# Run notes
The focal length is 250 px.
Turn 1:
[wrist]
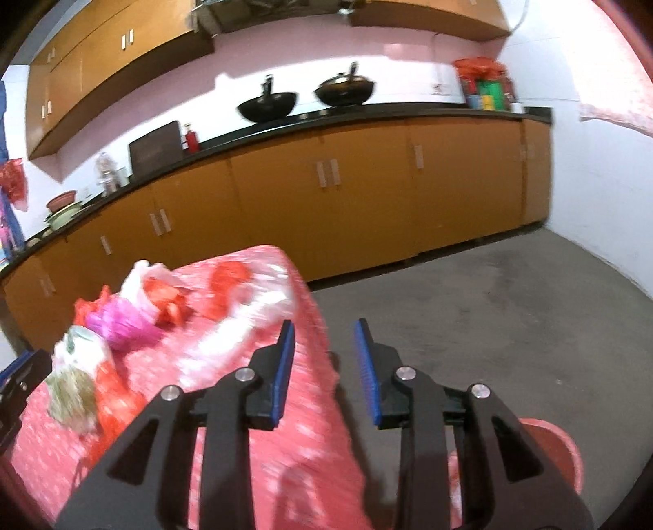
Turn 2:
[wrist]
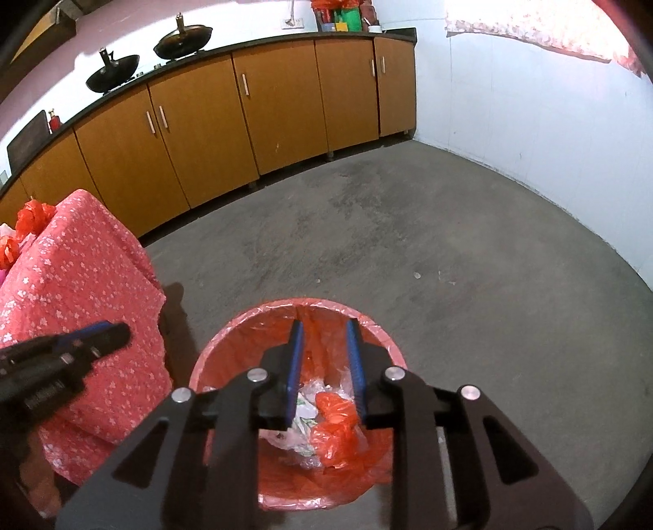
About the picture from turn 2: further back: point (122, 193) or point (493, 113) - point (493, 113)
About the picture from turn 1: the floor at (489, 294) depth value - 938 millimeters
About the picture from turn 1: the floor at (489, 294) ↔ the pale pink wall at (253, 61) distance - 1838 millimeters
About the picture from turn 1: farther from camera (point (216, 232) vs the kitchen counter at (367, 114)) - point (216, 232)
